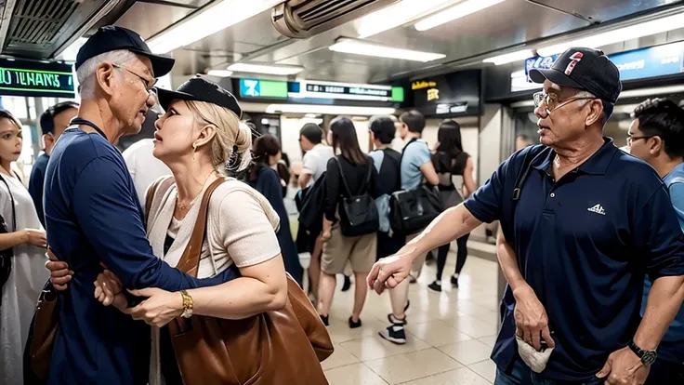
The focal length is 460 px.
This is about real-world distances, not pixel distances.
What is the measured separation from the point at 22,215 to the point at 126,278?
170cm

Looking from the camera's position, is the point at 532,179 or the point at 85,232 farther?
the point at 532,179

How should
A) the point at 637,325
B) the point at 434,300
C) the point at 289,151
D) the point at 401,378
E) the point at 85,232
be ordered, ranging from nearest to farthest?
the point at 85,232 → the point at 637,325 → the point at 401,378 → the point at 434,300 → the point at 289,151

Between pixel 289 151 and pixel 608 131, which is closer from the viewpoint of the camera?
pixel 608 131

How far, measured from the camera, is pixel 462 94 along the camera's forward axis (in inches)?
251

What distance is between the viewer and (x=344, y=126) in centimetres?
358

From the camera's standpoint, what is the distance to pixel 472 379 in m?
2.99

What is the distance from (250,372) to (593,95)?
1.35 metres

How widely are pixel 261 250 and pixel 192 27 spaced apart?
289cm

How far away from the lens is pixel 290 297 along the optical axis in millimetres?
1435

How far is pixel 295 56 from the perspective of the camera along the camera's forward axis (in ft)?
16.4

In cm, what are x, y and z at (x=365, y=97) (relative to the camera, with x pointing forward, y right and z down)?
(694, 36, -145)

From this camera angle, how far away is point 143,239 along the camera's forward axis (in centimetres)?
120

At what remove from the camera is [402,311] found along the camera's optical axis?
3607mm

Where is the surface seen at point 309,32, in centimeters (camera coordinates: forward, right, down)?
(290, -20, -102)

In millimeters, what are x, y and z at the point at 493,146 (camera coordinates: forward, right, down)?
(6289, 2086, -636)

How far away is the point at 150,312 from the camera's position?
109 centimetres

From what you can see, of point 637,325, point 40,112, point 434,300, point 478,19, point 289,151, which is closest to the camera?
point 637,325

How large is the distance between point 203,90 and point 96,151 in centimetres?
35

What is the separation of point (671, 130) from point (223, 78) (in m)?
5.33

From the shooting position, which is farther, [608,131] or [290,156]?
[290,156]

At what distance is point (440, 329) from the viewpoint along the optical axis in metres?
3.86

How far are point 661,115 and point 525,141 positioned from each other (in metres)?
3.93
